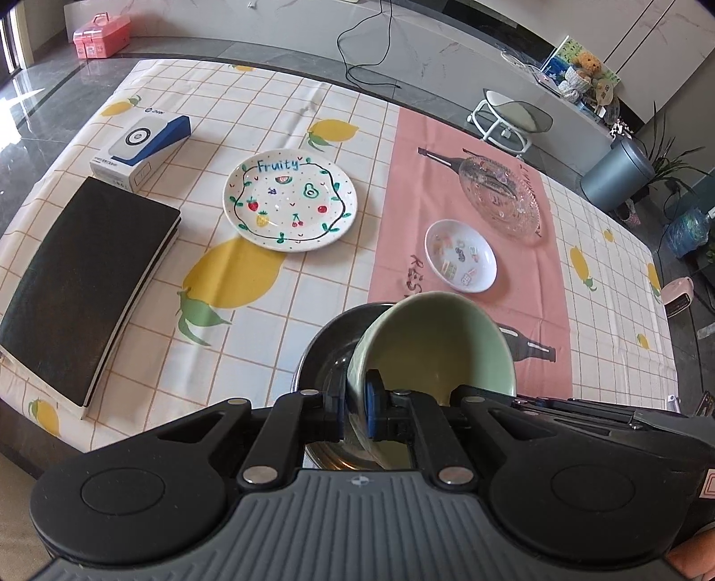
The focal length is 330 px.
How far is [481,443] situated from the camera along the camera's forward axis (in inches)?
3.01

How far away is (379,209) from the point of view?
0.374m

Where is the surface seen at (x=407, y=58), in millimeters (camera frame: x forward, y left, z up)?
(1131, -206, 1014)

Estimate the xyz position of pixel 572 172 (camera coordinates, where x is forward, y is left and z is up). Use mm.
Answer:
(1395, -1119, 659)

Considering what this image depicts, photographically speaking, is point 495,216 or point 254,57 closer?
point 495,216

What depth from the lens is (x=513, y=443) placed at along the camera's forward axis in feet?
0.222

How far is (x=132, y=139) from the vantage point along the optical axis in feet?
0.936

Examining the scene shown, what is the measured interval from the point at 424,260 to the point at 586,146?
1.565m

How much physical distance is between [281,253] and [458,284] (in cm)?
19.1

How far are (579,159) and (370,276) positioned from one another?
1.654 m

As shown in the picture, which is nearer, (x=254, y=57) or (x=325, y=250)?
(x=325, y=250)

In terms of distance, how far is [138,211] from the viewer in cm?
26.3

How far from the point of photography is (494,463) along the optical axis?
0.068 metres

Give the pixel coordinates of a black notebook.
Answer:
[85,286]

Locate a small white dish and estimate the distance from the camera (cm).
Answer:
(460,255), 37.7 cm

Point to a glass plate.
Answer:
[501, 192]

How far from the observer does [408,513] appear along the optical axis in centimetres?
4.9

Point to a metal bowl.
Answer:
(326, 344)

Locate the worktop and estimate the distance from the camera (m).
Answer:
(250, 112), 0.388 m

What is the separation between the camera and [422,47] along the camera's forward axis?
107.0 centimetres

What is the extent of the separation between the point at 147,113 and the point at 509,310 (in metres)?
0.510

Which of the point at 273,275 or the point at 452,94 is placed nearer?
the point at 273,275

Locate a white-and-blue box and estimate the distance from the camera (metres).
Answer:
[139,143], 0.286 metres
